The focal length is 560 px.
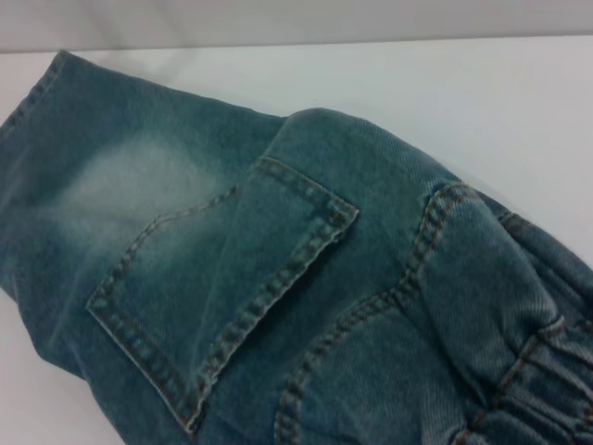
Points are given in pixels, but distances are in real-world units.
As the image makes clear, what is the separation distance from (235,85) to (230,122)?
50 millimetres

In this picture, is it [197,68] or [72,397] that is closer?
[72,397]

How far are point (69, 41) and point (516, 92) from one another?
391mm

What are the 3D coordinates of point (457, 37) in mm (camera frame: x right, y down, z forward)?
(91, -110, 334)

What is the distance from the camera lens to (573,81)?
28.8 centimetres

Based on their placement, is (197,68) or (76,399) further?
(197,68)

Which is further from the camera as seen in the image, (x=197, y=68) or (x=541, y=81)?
(x=197, y=68)

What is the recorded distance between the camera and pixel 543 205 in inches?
10.21

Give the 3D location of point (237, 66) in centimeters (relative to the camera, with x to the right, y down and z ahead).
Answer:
(-4.7, -11.4, 40.7)

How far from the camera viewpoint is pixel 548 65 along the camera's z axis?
0.979 feet

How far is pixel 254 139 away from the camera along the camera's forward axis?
1.129 feet

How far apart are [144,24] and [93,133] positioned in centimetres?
9.6

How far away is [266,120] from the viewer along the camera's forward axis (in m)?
0.347

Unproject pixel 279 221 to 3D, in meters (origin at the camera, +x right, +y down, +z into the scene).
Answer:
(-0.012, -0.001, 0.291)

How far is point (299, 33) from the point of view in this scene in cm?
37.9

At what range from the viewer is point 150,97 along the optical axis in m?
0.406

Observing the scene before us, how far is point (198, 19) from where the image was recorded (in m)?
0.405

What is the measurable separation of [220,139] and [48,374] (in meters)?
0.171

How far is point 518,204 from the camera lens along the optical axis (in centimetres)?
26.5

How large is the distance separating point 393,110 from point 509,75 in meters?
0.064
